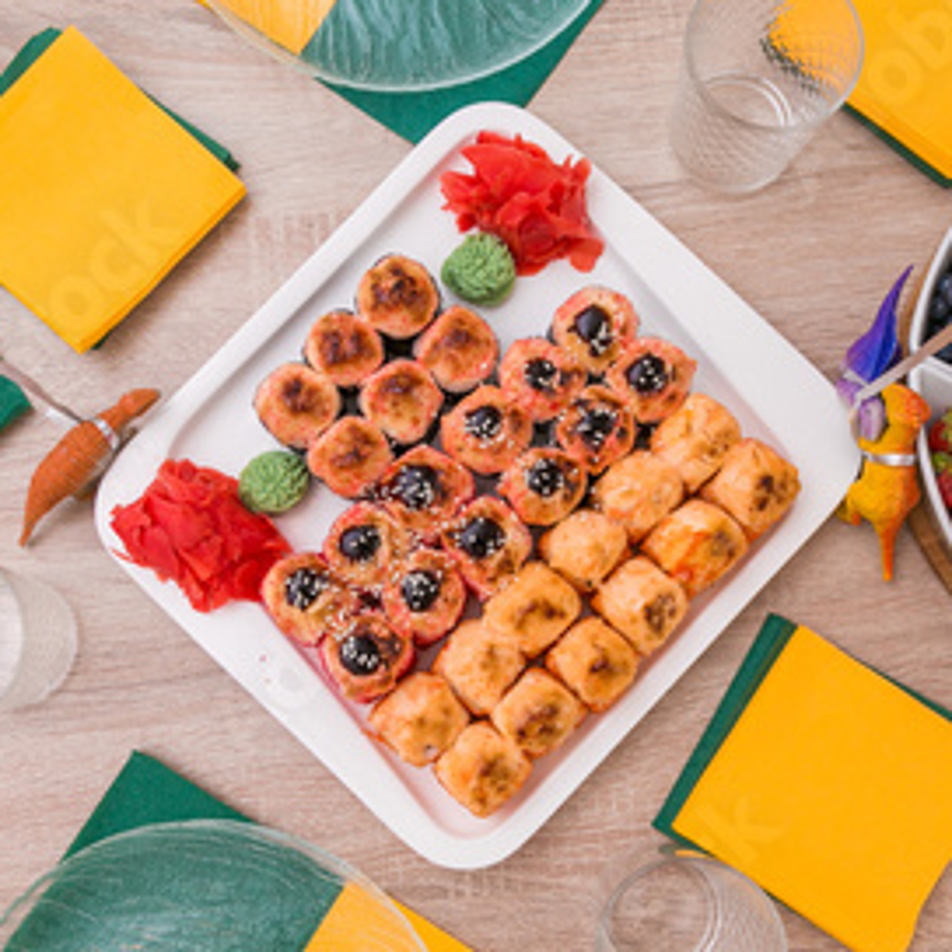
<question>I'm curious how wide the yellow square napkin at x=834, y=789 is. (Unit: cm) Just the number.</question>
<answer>12.3</answer>
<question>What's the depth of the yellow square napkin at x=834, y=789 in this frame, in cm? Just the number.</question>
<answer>64.6</answer>
